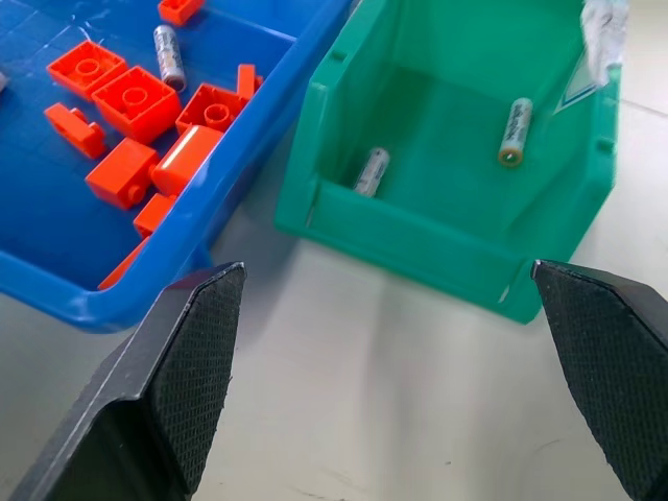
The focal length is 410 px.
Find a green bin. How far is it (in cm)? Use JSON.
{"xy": [408, 235], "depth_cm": 19.3}
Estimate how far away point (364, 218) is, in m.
0.193
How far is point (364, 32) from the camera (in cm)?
18.3
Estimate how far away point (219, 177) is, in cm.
15.2
